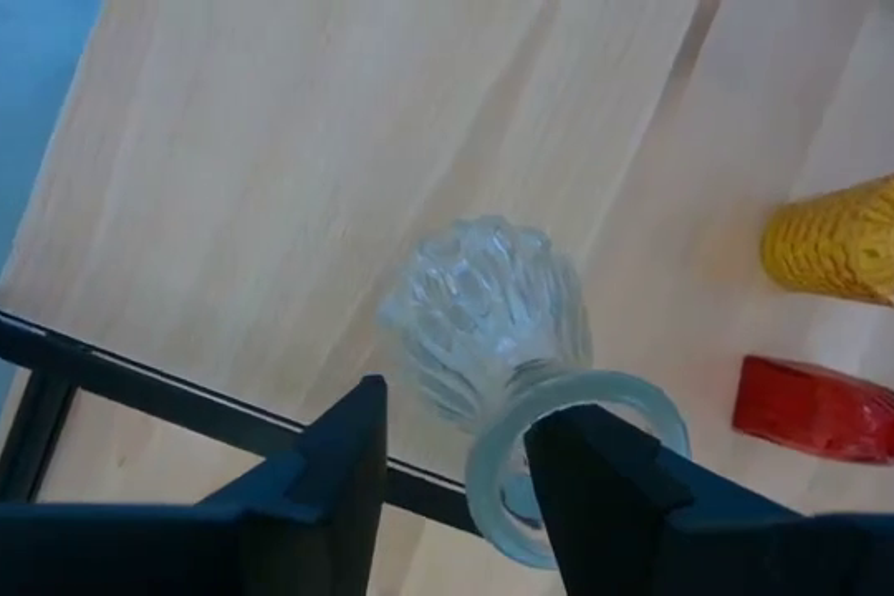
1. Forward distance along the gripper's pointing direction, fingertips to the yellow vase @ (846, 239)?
~18.3 cm.
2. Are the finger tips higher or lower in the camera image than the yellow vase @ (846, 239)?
Lower.
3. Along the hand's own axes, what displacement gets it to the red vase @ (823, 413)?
Right 22.3 cm; down 10.3 cm; forward 16.1 cm.
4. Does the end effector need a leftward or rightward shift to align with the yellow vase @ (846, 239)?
Right.
